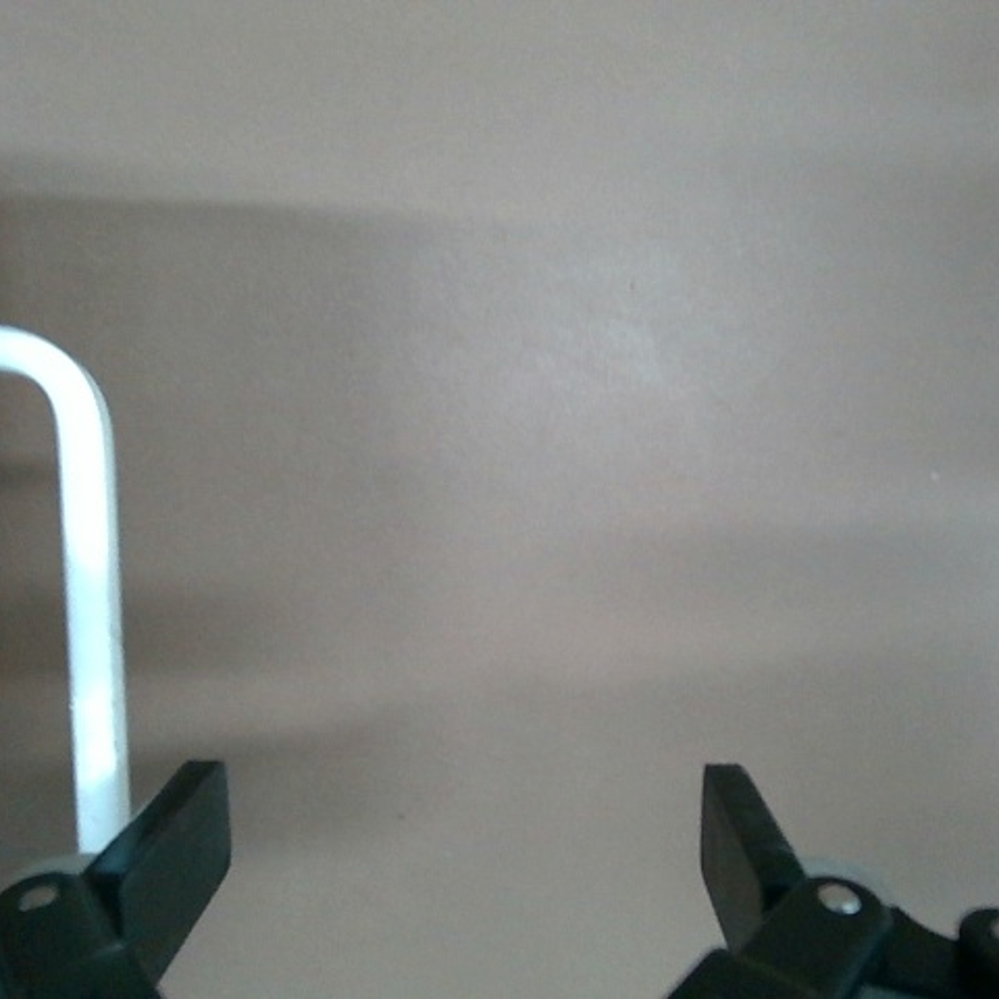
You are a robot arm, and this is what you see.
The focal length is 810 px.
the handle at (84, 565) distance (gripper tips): 8.8 cm
